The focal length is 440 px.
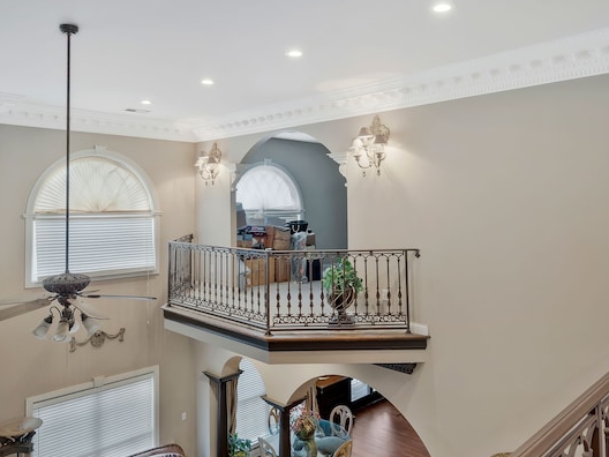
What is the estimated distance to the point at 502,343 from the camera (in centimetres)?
401

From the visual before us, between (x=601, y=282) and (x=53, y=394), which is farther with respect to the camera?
(x=53, y=394)

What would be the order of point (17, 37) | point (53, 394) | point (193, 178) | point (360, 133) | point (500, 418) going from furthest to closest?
1. point (193, 178)
2. point (53, 394)
3. point (360, 133)
4. point (500, 418)
5. point (17, 37)

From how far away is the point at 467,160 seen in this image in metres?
4.22

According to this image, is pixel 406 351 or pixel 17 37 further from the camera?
pixel 406 351

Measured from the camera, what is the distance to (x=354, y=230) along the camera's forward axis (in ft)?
17.1

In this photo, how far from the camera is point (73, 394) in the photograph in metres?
5.95

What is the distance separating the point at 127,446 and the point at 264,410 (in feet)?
8.63

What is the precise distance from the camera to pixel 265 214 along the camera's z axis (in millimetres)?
8295

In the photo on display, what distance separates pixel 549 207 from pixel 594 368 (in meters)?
1.33

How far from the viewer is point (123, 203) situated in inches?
253

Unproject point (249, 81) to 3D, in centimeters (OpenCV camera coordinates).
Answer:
(-56, -151, 456)

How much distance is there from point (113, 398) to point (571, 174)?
6280mm

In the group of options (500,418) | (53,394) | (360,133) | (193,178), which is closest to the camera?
(500,418)

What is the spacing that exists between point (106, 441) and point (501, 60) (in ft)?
22.2

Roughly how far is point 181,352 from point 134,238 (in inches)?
77.8

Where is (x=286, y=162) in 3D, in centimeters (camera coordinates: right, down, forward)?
(-34, -127, 850)

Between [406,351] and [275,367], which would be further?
[275,367]

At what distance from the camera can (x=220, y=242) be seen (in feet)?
22.2

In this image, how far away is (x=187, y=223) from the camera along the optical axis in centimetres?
714

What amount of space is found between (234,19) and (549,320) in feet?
11.3

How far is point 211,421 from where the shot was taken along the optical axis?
697 cm

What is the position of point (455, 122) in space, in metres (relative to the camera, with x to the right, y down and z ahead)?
(1.45, -1.02, 4.30)
